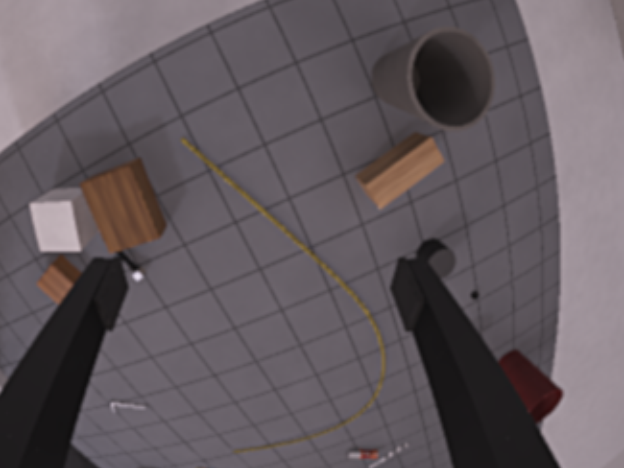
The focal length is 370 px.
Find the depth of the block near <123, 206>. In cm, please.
~26.9 cm
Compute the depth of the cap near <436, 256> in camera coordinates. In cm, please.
~34.2 cm
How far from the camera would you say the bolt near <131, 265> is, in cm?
~31.4 cm
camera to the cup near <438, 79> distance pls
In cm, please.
~27.1 cm
